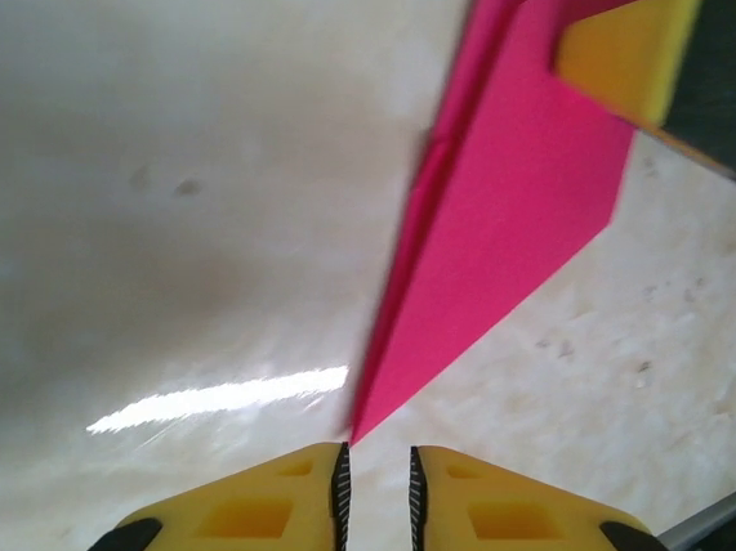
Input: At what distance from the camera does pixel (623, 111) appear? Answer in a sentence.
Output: In camera coordinates, pixel (623, 111) has a depth of 14 centimetres.
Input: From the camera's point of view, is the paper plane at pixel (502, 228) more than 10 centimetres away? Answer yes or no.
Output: yes
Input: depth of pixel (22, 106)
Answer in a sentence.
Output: In camera coordinates, pixel (22, 106) has a depth of 9 centimetres.
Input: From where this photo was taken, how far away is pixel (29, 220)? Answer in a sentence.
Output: Pixel (29, 220) sits 10 centimetres from the camera.
